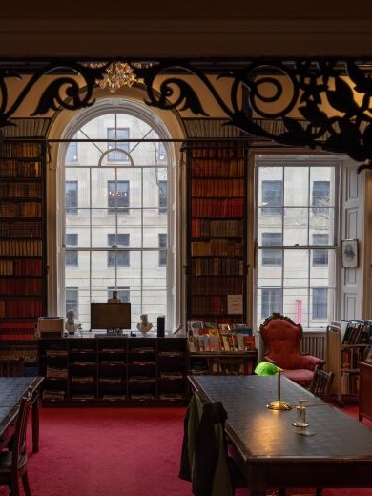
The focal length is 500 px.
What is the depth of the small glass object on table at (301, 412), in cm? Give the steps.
Edges: (299, 400), (303, 428)
Actual size ≈ 19.9 cm
Apparent size = √((303 - 299)² + (428 - 400)²) = 28 px
Distance from the camera = focal length × actual size / apparent size = 500 × 19.9 / 28 = 355.4 cm
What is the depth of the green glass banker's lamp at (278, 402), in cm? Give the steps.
Edges: (264, 360), (283, 411)
Actual size ≈ 40.2 cm
Apparent size = √((283 - 264)² + (411 - 360)²) = 54 px
Distance from the camera = focal length × actual size / apparent size = 500 × 40.2 / 54 = 372.2 cm
